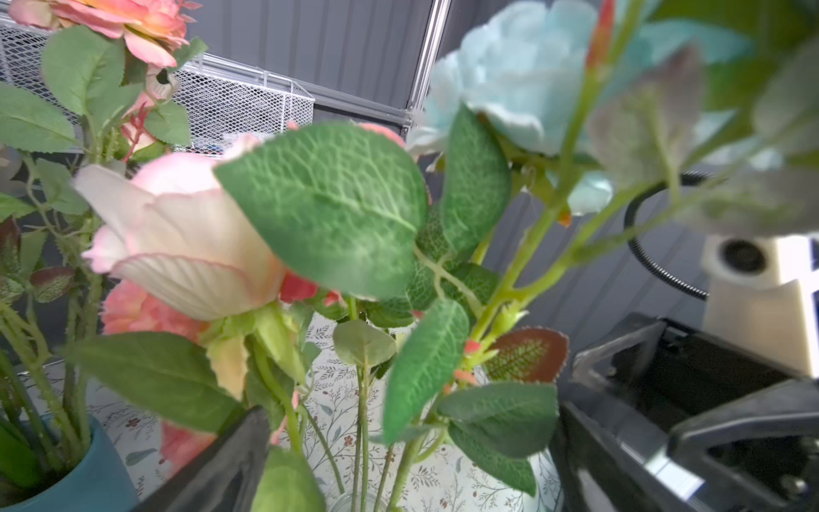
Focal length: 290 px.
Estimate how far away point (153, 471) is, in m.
0.39
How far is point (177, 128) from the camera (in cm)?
24.2
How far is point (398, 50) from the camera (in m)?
0.71
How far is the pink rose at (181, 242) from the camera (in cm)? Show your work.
Physical size ≈ 4.9 cm
Opposite edges: (169, 154), (192, 317)
Apparent size = √((192 - 169)² + (317 - 154)²) = 165 px
Distance = focal length · physical size / apparent size = 290 · 4.9 / 165 = 8.6 cm
